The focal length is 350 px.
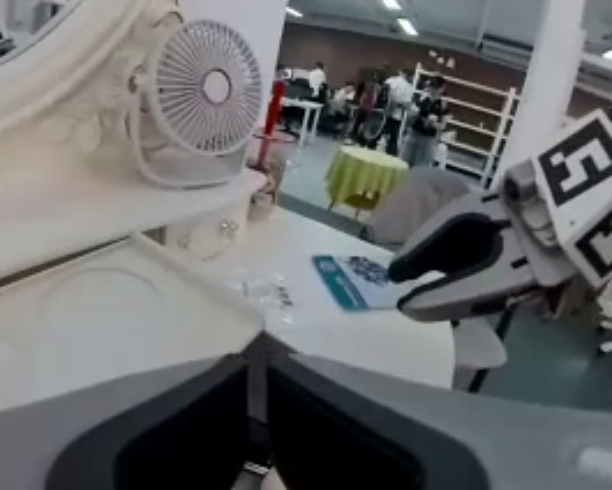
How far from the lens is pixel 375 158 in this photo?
2940 millimetres

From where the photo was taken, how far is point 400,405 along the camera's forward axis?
82mm

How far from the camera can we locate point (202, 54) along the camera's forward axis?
314 mm

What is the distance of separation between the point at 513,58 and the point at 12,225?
525.2 centimetres

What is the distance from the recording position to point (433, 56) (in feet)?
13.420

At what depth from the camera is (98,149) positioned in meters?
0.338

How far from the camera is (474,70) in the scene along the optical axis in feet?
13.445

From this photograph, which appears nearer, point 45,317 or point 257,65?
point 45,317

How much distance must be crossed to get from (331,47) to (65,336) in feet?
16.176

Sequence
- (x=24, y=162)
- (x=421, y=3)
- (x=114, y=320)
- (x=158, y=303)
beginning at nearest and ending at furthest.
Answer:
(x=114, y=320) < (x=158, y=303) < (x=24, y=162) < (x=421, y=3)

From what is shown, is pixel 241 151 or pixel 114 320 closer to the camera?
pixel 114 320

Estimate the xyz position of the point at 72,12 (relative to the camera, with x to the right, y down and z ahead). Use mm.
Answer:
(-226, -222, 247)

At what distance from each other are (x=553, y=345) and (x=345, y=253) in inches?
84.41

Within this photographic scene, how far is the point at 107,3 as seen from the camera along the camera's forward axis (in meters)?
0.256

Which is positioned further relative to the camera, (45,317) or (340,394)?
(45,317)

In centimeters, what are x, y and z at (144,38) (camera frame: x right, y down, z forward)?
(-18.0, -23.0, 32.1)

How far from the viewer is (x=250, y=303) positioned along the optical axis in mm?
248

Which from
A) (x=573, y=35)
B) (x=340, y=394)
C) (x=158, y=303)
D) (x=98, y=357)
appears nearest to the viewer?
(x=340, y=394)

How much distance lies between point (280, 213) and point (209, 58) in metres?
0.315

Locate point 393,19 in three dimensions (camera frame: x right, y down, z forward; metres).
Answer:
(1.191, -2.799, 3.839)

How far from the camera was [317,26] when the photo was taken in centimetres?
422.4

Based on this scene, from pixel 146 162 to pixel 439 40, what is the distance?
492.8 centimetres

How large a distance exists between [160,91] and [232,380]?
0.296 meters
